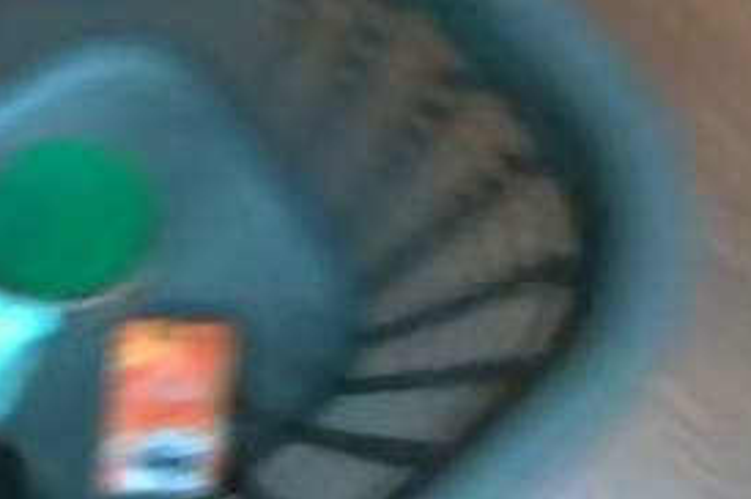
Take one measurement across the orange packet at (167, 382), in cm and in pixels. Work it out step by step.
Real size: about 7.7 cm
Edge pixels: (159, 493), (172, 320)
Apparent size = sqrt((172 - 159)^2 + (493 - 320)^2) = 173 px
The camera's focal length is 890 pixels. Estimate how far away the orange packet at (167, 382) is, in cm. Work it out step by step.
Distance = focal length * real size / apparent size = 890 * 7.7 / 173 = 39.6 cm
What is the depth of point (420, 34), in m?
0.293
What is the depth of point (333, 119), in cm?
38.0
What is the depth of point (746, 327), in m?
0.553
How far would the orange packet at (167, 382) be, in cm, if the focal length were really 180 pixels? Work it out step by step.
Distance = focal length * real size / apparent size = 180 * 7.7 / 173 = 8.0 cm
